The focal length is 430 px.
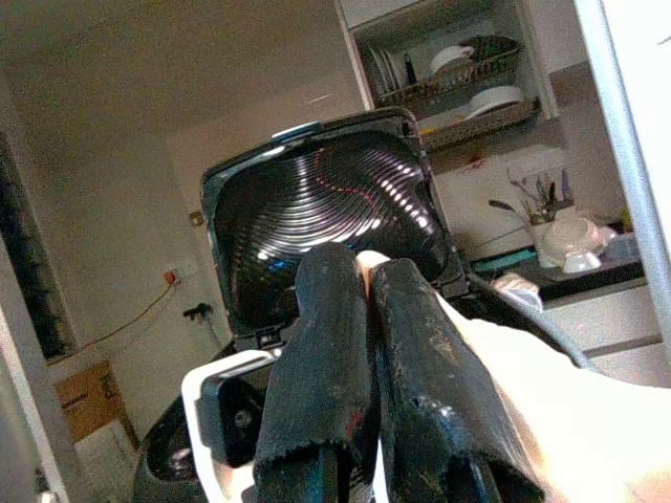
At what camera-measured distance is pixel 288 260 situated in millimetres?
857

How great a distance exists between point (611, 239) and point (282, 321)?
1150mm

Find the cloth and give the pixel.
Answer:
[544, 419]

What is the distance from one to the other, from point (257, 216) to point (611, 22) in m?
0.68

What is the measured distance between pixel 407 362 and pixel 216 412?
142mm

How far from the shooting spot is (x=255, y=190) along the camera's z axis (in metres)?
0.91

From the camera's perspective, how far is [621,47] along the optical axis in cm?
34.8

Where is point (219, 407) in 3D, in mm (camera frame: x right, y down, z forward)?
(-49, 68, 179)

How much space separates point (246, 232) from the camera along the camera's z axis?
891mm

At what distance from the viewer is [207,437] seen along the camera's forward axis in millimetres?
181

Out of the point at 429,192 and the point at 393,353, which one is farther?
the point at 429,192

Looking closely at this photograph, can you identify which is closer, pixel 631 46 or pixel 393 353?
pixel 393 353

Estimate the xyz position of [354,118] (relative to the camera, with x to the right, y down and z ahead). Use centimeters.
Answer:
(3.9, -26.3, 87.3)

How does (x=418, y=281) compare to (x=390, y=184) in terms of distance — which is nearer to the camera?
(x=418, y=281)

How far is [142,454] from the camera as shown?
60.5cm

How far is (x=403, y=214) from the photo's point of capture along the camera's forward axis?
831 millimetres

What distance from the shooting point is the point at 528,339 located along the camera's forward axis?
136 mm

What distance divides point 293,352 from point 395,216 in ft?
2.56
